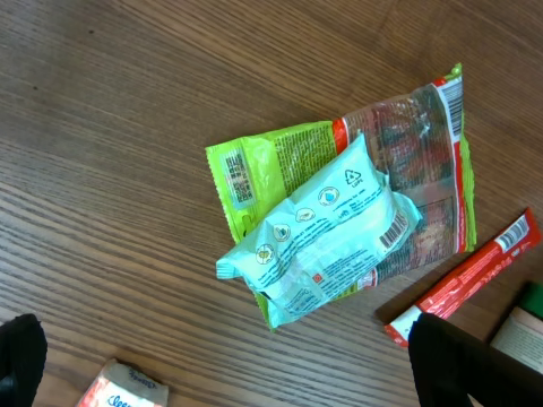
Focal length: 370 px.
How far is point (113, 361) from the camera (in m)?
0.265
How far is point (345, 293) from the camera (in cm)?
26.5
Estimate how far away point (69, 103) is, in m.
0.217
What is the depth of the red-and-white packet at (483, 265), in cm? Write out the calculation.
True span ≈ 15.1 cm
Opposite edges: (394, 339), (535, 223)
Apparent span = √((535 - 394)² + (339 - 223)²) = 183 px
Depth = focal length · true span / apparent span = 370 · 15.1 / 183 = 30.5 cm
